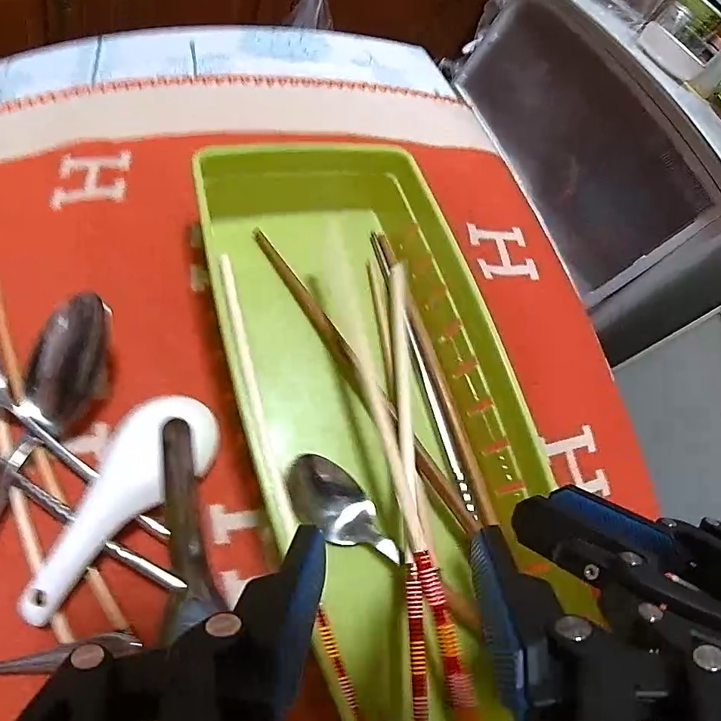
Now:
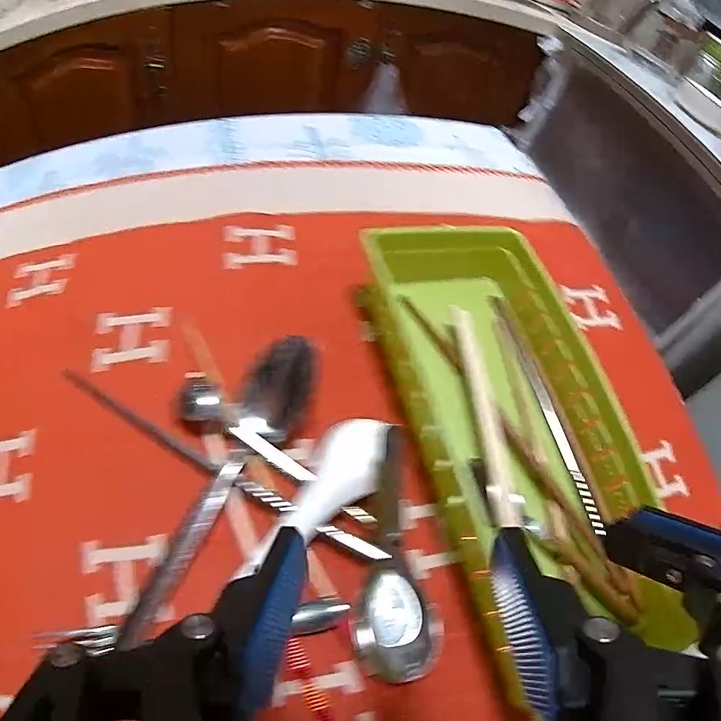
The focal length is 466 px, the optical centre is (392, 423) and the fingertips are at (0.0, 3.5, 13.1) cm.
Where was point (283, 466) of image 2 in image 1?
[69, 463]
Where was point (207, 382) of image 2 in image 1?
out of view
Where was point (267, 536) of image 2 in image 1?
[51, 551]
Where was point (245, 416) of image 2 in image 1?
[24, 401]
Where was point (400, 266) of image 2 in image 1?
[244, 193]
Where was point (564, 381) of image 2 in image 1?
[450, 344]
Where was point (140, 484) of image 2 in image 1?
out of view
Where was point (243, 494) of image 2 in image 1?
[26, 499]
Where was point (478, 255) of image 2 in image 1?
[357, 180]
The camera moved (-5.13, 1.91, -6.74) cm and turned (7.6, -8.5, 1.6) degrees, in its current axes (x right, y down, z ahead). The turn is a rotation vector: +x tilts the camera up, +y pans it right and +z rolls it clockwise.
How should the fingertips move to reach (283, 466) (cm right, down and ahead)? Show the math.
Same point in image 1: (69, 463)
Lens distortion: too large to triangulate
Depth by eye ≈ 24.1 cm
Right of the camera ≈ -5.8 cm
Down from the camera ≈ 2.3 cm
Offset = (right, down, depth) - fingertips = (-5.8, 2.3, 24.1) - (0.0, 3.5, 13.1) = (-5.8, -1.2, 11.0) cm
Between the fingers? no
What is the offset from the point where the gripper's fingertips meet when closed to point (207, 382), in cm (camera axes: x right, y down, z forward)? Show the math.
Same point in image 1: out of view, so can't triangulate
Depth by eye ≈ 24.7 cm
Right of the camera ≈ -10.4 cm
Down from the camera ≈ -2.3 cm
Offset = (right, down, depth) - fingertips = (-10.4, -2.3, 24.7) - (0.0, 3.5, 13.1) = (-10.4, -5.8, 11.6) cm
Between the fingers? no
